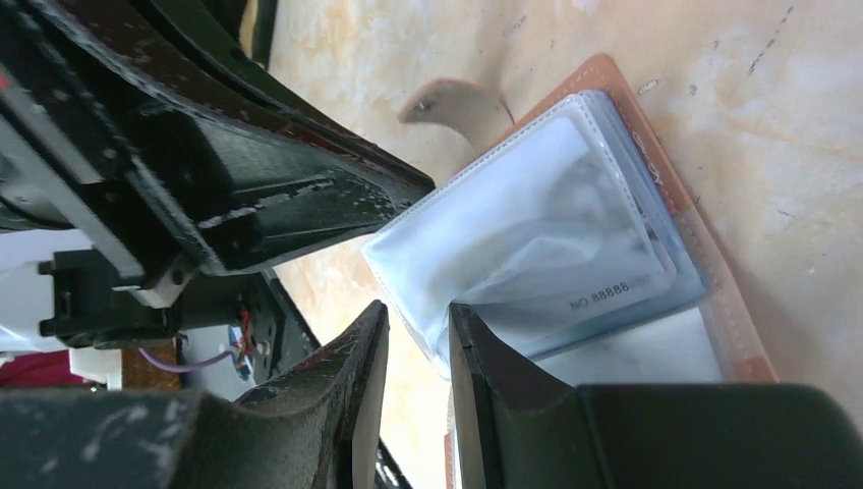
jaw tip to the pale card seen at (603, 295) distance: 6 centimeters
